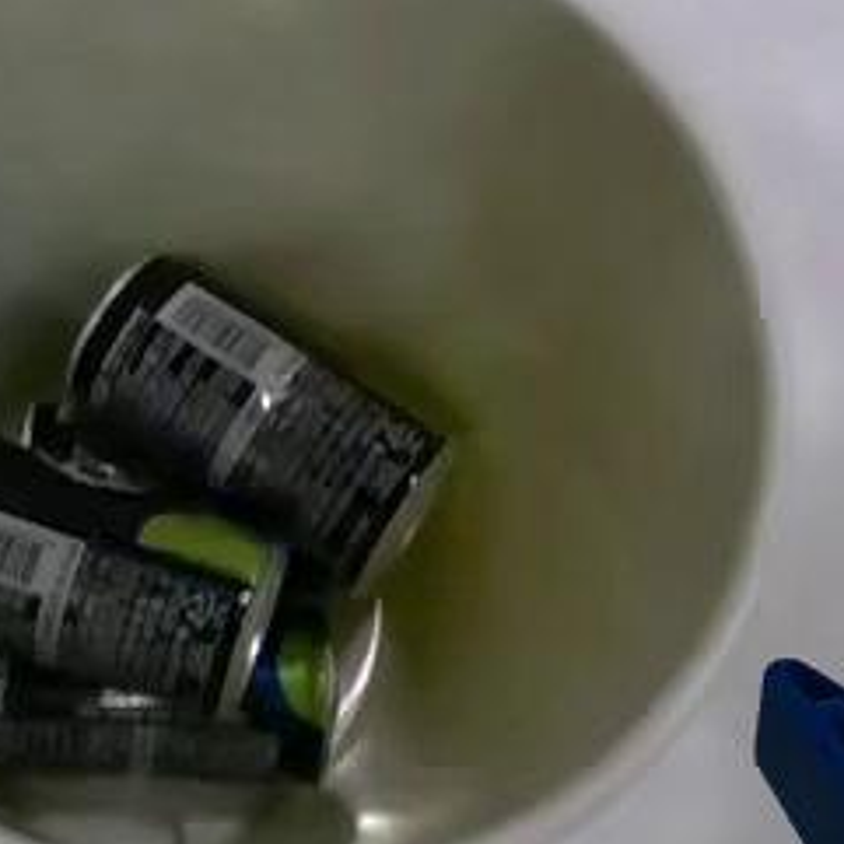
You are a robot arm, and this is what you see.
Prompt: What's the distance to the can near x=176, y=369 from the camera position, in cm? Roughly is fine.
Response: 38 cm

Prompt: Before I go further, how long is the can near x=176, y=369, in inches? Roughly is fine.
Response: 4 in

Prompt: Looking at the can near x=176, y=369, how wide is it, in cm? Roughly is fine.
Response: 5 cm

